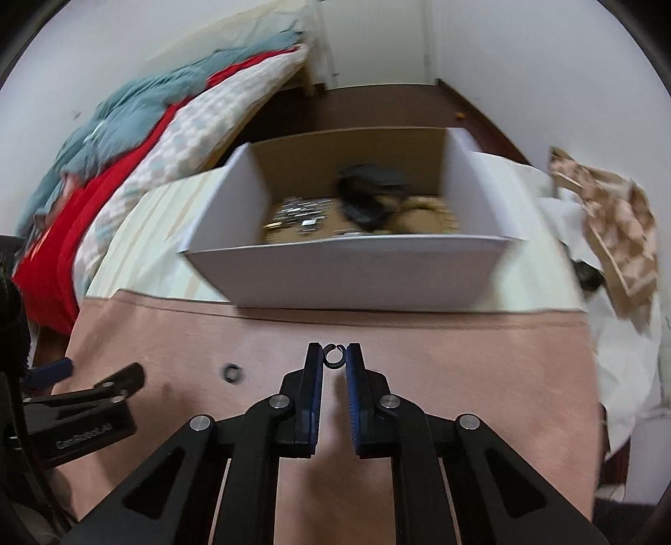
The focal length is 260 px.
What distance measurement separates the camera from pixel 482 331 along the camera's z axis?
149mm

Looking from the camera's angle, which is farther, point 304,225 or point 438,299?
point 304,225

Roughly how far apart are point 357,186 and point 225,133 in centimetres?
49.7

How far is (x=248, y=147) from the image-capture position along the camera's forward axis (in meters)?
0.191

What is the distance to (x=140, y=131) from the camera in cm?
39.9

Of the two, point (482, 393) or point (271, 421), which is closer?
point (271, 421)

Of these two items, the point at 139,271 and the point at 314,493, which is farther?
the point at 139,271

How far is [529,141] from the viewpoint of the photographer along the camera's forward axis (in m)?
0.742

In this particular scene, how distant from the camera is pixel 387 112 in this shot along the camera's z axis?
1287 millimetres

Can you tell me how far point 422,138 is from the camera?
17.2 cm

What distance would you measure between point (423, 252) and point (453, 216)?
10.4cm

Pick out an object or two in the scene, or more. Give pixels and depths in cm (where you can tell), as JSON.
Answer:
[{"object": "pink cloth", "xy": [461, 361], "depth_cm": 14.2}, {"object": "small dark ring", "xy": [334, 356]}, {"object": "patterned beige cloth", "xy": [612, 227]}, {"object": "open cardboard box", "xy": [348, 268], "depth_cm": 13.1}]

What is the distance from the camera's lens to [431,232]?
0.194 metres

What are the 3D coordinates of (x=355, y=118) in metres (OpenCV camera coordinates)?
(0.130, -0.980, 1.287)

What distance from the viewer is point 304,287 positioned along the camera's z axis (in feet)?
0.498

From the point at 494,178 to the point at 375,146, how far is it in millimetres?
147

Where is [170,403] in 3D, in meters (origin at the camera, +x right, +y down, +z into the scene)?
(-0.125, 0.091, 0.154)

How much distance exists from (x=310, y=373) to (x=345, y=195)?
16.9 centimetres
